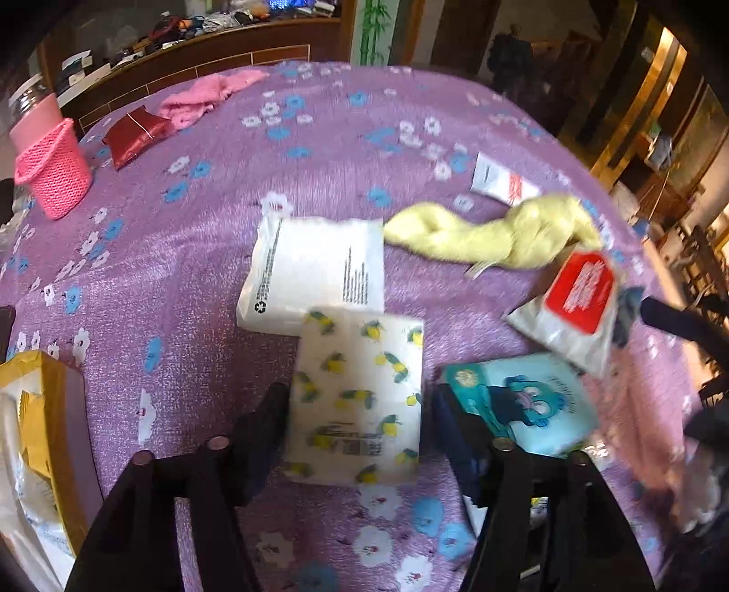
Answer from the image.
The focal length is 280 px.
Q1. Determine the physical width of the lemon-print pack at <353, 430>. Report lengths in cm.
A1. approximately 5.2 cm

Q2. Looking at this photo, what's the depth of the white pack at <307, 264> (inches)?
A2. approximately 5.8 in

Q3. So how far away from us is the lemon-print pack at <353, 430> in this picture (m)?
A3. approximately 0.100 m

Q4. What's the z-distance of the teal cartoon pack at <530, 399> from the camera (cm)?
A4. approximately 10.6 cm

